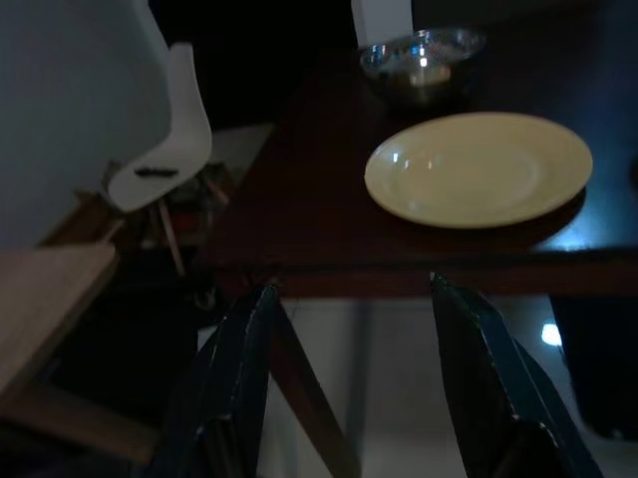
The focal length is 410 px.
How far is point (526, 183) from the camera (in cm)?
36.2
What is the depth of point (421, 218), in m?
0.34
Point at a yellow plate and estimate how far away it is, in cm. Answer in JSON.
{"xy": [475, 169], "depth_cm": 40.2}
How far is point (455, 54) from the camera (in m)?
0.54
